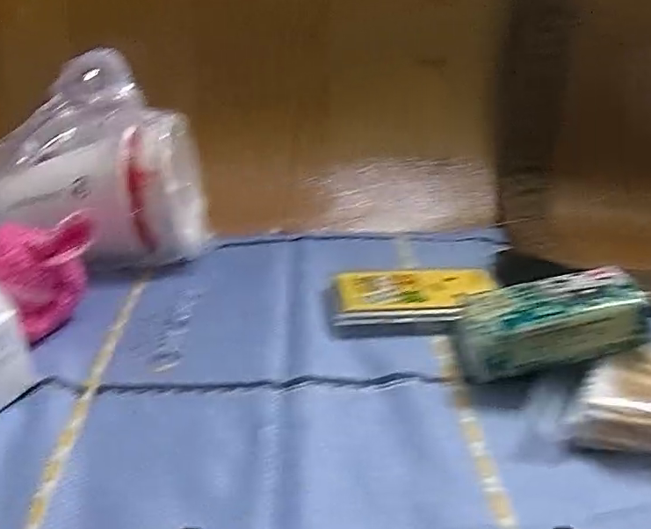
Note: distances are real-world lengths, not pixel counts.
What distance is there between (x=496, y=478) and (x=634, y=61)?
36.5cm

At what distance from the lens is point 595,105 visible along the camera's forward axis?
452 mm

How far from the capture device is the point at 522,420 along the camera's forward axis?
0.808 feet

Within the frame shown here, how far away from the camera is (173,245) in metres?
0.382

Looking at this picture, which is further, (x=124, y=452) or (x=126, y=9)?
(x=126, y=9)

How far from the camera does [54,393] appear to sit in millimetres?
265

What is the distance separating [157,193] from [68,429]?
0.164 metres

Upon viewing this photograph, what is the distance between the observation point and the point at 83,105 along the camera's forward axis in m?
0.403

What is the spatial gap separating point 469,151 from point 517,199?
55mm

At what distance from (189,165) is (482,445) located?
0.883ft

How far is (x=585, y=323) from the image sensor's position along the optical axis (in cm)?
24.7

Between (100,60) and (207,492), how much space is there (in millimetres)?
315

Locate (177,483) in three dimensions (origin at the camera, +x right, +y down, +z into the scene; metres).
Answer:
(-0.053, 0.075, 0.215)

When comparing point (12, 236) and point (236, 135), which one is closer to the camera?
point (12, 236)

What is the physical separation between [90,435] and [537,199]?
0.355 metres

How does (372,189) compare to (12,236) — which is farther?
(372,189)

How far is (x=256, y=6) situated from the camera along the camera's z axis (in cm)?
44.0

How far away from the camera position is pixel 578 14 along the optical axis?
1.425 feet

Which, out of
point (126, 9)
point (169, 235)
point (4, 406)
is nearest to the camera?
point (4, 406)

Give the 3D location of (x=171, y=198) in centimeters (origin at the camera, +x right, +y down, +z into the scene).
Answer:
(-8.9, -4.0, 37.2)

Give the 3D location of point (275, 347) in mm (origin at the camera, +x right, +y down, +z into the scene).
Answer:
(-23, 38, 301)

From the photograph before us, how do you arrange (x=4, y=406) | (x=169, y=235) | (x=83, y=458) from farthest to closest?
(x=169, y=235) > (x=4, y=406) > (x=83, y=458)

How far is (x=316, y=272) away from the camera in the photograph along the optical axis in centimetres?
37.9
